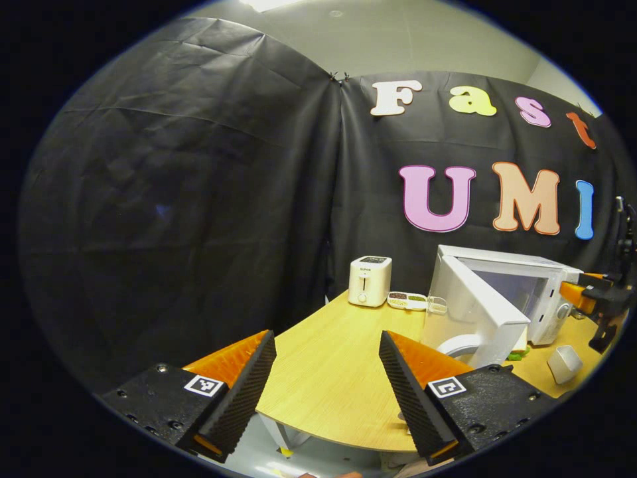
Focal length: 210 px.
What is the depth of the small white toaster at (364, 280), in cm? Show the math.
Actual span ≈ 13.4 cm
Edge pixels: (349, 279), (389, 283)
Apparent span = √((389 − 349)² + (283 − 279)²) = 40 px
Depth = focal length × actual span ÷ apparent span = 210 × 13.4 ÷ 40 = 70.3 cm
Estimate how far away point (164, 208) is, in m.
0.362
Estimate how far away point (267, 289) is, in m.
0.634
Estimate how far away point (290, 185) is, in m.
0.687
